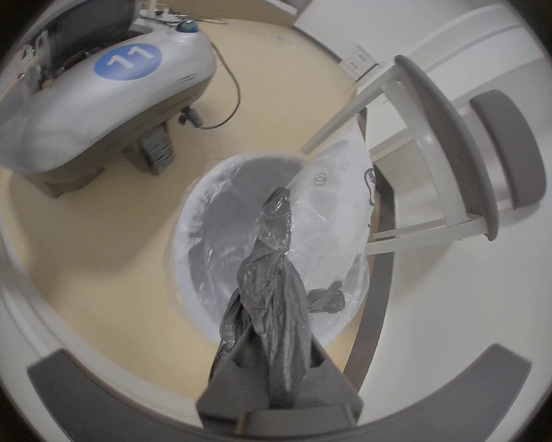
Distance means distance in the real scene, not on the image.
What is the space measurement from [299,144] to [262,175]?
0.484 metres

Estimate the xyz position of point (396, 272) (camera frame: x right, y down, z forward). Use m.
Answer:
(0.467, 0.198, 0.500)

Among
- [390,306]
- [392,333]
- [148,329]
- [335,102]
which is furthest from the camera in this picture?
[335,102]

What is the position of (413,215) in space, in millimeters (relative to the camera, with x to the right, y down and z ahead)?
(611, -28, 562)

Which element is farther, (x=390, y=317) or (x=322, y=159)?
(x=390, y=317)

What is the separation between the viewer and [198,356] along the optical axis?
0.253 m

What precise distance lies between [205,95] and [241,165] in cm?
51.5

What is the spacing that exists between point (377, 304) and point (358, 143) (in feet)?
2.071

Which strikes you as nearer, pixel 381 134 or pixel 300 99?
pixel 381 134

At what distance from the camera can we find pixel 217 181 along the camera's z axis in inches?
5.75

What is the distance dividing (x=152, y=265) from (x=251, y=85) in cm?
77.3

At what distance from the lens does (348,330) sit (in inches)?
18.47

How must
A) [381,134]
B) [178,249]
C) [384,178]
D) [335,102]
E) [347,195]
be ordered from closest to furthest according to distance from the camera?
[347,195] → [178,249] → [381,134] → [384,178] → [335,102]

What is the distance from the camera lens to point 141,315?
0.737 ft

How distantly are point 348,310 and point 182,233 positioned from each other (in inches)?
7.64

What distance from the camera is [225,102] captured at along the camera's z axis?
47.0 centimetres

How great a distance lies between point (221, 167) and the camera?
142mm

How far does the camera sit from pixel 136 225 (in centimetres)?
26.7

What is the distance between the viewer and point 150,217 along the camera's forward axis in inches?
11.26

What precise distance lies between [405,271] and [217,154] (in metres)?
0.750

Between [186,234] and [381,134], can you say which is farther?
[381,134]

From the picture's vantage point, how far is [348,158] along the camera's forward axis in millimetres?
82

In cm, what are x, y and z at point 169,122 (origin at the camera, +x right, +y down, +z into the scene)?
(-30.3, -28.4, 35.3)
